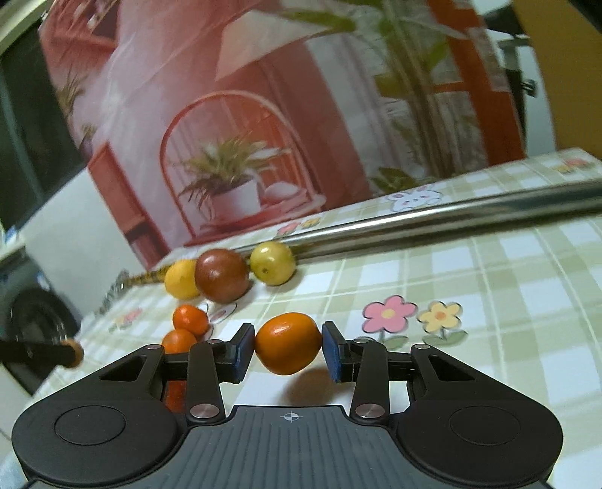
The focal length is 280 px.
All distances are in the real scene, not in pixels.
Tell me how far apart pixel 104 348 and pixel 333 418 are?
0.446 m

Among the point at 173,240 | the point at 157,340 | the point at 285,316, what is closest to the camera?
the point at 285,316

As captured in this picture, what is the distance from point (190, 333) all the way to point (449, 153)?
584 millimetres

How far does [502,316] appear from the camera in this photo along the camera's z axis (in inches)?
5.44

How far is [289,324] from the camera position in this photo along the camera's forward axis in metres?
0.138

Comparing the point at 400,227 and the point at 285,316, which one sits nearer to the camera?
the point at 285,316

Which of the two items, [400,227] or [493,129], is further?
[493,129]

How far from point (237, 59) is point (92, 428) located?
68.2 cm

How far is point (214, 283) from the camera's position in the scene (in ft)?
0.959

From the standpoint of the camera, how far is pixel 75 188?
3.693 ft

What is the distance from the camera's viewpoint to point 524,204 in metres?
0.181

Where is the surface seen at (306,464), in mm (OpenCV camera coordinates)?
(3, 37, 42)

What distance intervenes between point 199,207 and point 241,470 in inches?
31.35

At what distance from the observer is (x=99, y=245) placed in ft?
4.141

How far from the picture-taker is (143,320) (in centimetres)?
38.5

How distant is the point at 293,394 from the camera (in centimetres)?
17.2

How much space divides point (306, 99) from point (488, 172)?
0.397 metres

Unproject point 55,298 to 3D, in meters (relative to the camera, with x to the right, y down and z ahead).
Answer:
(-1.291, 0.190, 1.155)

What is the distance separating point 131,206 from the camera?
0.834 meters

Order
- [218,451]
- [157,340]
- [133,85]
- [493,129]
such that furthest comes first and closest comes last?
1. [133,85]
2. [493,129]
3. [157,340]
4. [218,451]

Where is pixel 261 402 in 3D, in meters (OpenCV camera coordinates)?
(-0.019, 0.095, 0.176)

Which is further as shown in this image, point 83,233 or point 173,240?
point 83,233

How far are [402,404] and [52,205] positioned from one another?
5.612 ft
